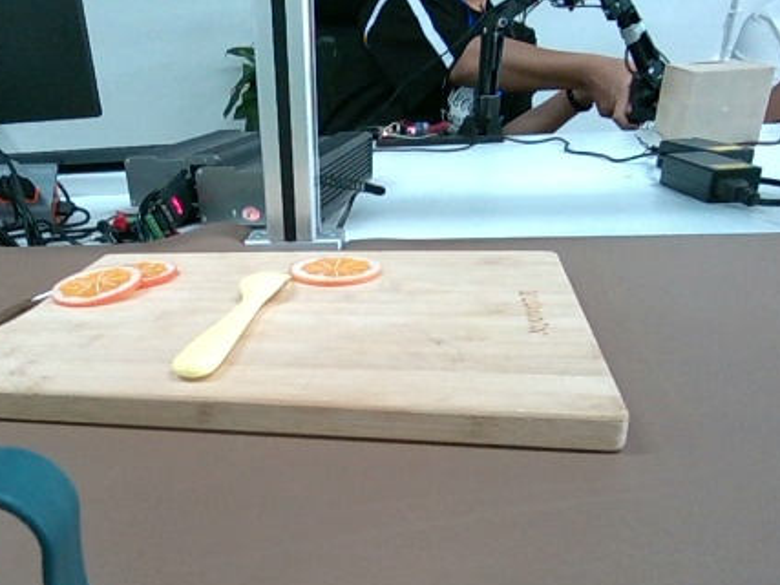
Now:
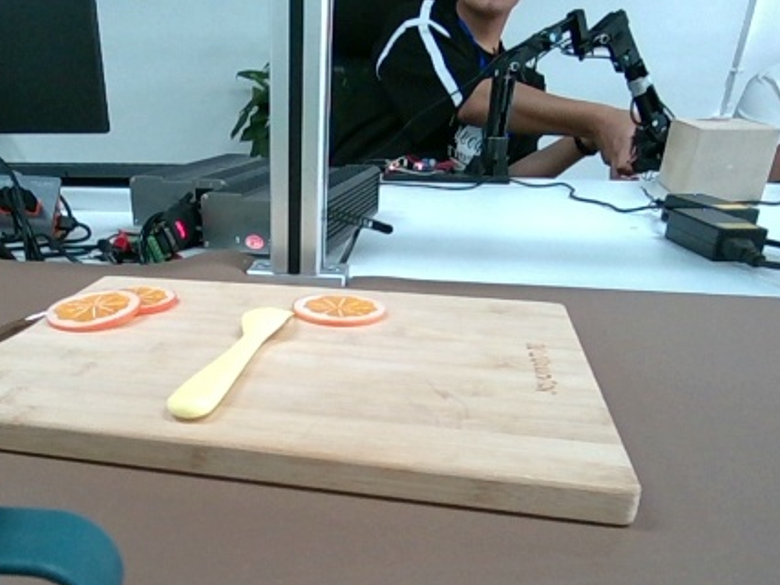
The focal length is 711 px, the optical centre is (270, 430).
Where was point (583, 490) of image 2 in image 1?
[574, 420]
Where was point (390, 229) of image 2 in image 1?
[382, 190]
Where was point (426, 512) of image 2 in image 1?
[425, 451]
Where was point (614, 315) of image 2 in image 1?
[607, 260]
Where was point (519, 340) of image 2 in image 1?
[512, 288]
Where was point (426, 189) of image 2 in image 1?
[420, 152]
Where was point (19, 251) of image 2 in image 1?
[21, 238]
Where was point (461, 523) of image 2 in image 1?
[458, 458]
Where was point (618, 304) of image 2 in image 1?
[611, 249]
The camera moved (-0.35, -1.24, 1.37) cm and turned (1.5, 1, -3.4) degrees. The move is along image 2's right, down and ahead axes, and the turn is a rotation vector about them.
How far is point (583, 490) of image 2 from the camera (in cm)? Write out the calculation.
In image 1: (574, 420)
Lens distortion: small
Without the rotation = (574, 420) rotated by (-1.5, -1, 3.4) degrees = (559, 456)
Shift in y = 456 − 490 = -34 px
Pixels from centre = 456 − 430 = 26 px
Depth = (focal length × move down − pixels from centre × move ahead) ÷ shift = (711 × (-1.24) − 26 × 1.37) ÷ (-34) = (-881.64 − 35.62) ÷ (-34) = -917.26 ÷ (-34) = 27.0 cm
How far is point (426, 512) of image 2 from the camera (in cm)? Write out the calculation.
In image 1: (425, 451)
Lens distortion: small
Without the rotation = (425, 451) rotated by (-1.5, -1, 3.4) degrees = (410, 478)
Shift in y = 478 − 512 = -34 px
Pixels from centre = 478 − 430 = 48 px
Depth = (focal length × move down − pixels from centre × move ahead) ÷ shift = (711 × (-1.24) − 48 × 1.37) ÷ (-34) = (-881.64 − 65.76) ÷ (-34) = -947.4 ÷ (-34) = 27.9 cm
